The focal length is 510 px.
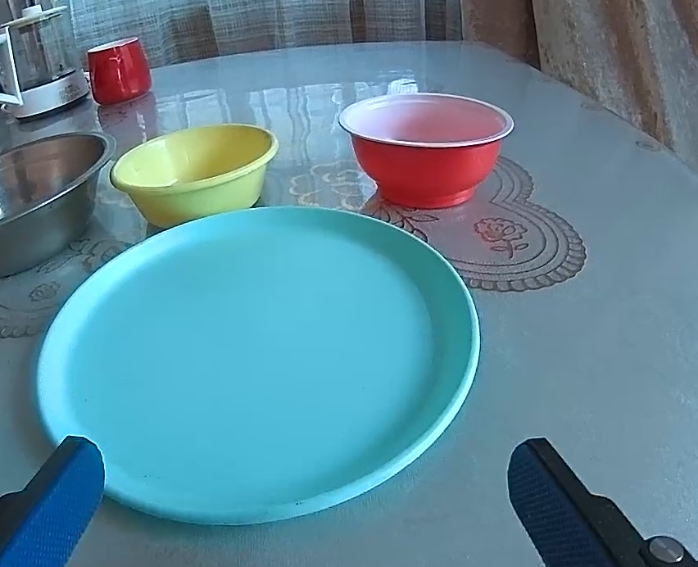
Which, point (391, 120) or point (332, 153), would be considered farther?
point (332, 153)

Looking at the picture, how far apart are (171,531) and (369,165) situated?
240 mm

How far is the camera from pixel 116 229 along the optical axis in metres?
0.328

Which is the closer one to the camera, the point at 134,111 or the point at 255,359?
the point at 255,359

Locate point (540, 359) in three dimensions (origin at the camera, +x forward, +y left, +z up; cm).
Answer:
(21.3, -8.6, -3.3)

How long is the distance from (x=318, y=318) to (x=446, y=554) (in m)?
0.127

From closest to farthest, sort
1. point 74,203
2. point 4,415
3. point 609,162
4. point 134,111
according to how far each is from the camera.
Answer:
point 4,415 < point 74,203 < point 609,162 < point 134,111

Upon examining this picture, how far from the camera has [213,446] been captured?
0.180m

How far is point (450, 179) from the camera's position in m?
0.300

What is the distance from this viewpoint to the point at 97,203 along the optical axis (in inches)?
14.50

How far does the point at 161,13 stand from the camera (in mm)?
1012

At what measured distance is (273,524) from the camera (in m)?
0.155

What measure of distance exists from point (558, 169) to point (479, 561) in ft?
1.066

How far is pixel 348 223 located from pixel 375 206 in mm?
45

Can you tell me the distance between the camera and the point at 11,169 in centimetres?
34.9

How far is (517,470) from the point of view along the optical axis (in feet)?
0.336

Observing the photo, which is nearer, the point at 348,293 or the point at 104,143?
the point at 348,293

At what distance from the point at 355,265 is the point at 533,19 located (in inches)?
37.65

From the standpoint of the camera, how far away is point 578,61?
837mm

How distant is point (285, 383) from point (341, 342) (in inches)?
1.32

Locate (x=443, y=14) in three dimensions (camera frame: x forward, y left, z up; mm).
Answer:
(1053, -233, 631)

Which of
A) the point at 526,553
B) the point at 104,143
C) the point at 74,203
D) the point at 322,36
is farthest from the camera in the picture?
the point at 322,36

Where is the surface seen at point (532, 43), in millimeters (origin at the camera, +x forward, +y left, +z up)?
(964, -409, 523)
